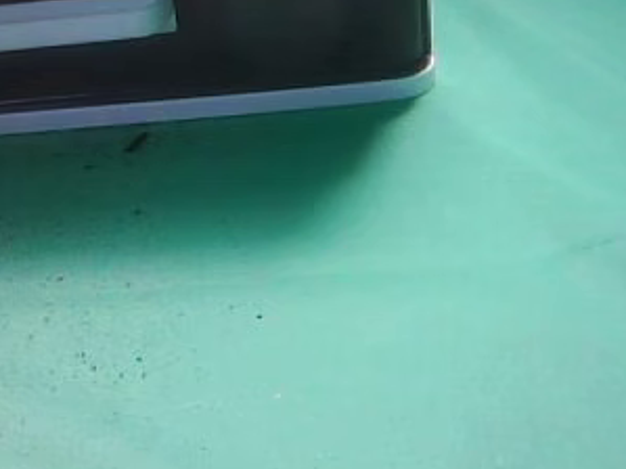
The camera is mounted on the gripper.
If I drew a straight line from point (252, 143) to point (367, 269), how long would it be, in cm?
It's about 12 cm.

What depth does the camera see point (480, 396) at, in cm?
Roughly 33 cm.

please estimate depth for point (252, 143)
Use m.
Estimated at 0.48 m.

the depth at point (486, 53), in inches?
It's roughly 21 in from the lens.

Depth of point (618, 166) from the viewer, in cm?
43 cm from the camera.

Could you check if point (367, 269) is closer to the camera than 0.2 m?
no

